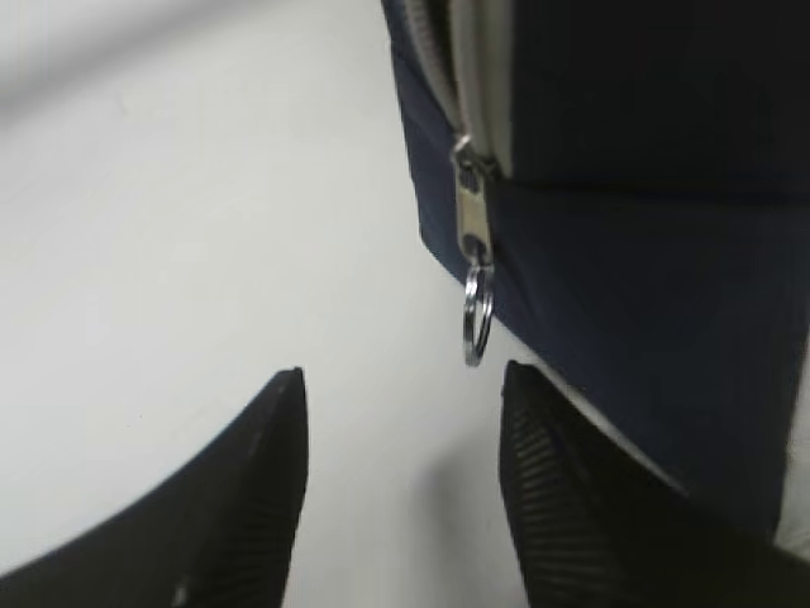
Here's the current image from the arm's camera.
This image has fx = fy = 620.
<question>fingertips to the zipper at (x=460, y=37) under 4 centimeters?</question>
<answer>no</answer>
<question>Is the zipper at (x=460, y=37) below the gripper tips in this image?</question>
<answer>no</answer>
